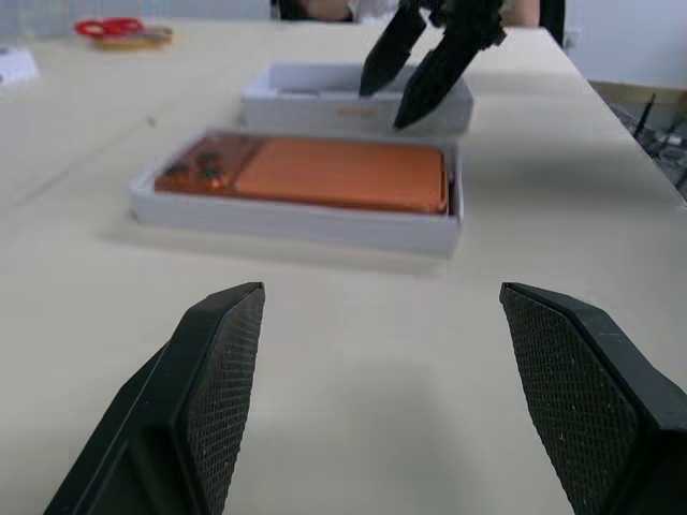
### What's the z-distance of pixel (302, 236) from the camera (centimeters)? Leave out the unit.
23

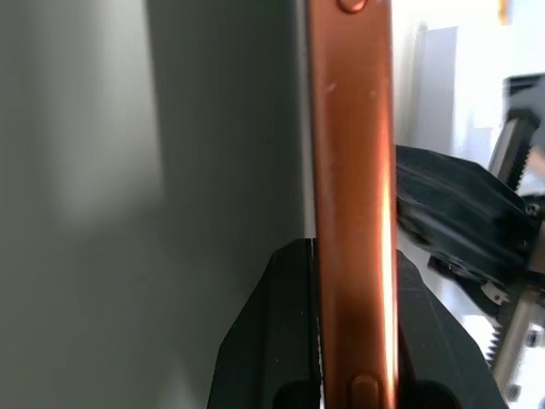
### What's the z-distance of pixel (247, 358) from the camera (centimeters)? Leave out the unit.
6

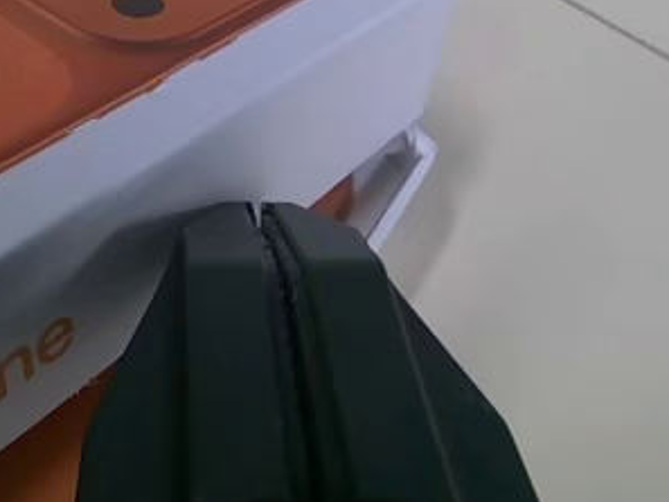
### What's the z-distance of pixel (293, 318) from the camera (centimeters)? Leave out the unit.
7

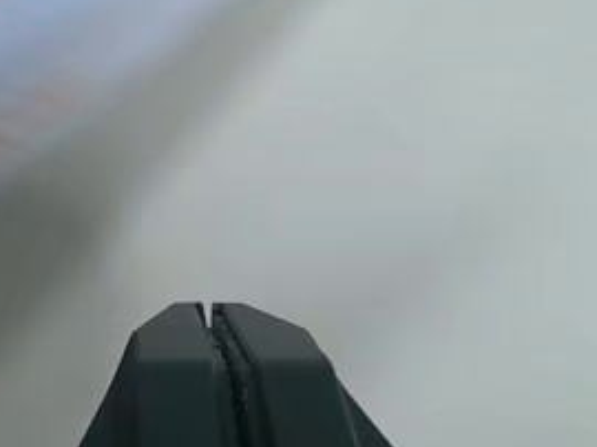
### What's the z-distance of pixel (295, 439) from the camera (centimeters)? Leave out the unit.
7

